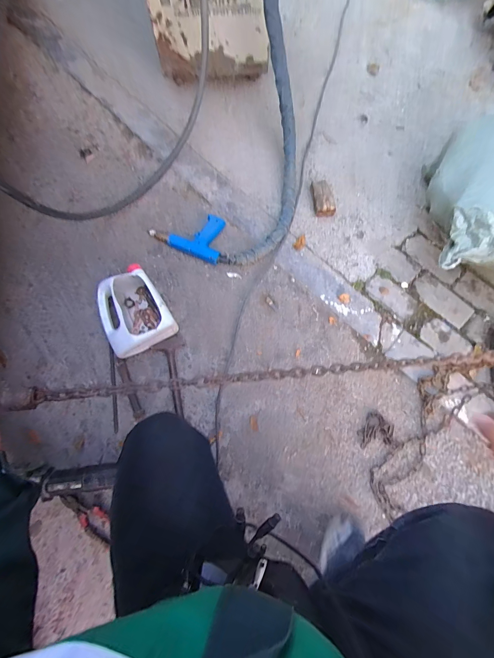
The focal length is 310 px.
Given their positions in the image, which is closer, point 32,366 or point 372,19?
point 32,366

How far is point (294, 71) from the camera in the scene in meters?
1.242

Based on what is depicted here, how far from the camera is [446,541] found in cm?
37.8

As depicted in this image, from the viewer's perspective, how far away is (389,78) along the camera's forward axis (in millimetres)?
1234

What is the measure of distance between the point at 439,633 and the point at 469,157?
97.5cm

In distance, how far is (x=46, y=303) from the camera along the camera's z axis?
93.8cm

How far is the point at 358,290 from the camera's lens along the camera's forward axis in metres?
0.958

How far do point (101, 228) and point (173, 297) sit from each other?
34.5cm

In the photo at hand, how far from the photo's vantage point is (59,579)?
2.326 ft

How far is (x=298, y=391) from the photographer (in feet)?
2.839

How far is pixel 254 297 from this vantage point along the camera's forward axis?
943mm

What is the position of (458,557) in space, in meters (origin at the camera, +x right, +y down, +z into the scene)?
(0.245, 0.266, 0.355)

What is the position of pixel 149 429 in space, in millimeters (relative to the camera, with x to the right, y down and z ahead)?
(-184, 189, 572)

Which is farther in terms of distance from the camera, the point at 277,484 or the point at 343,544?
the point at 277,484

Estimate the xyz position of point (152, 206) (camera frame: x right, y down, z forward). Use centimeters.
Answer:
(-32.1, -41.7, 103.5)

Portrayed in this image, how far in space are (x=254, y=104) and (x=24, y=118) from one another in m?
0.868

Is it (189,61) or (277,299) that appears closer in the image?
(277,299)

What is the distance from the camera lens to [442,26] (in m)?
1.339

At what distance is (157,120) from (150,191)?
1.099 ft

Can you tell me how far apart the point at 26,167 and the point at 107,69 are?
1.741 ft

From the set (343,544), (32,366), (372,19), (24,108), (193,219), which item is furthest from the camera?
(372,19)

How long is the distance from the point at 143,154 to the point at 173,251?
0.421 metres

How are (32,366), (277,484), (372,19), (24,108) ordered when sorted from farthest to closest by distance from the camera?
1. (372,19)
2. (24,108)
3. (32,366)
4. (277,484)
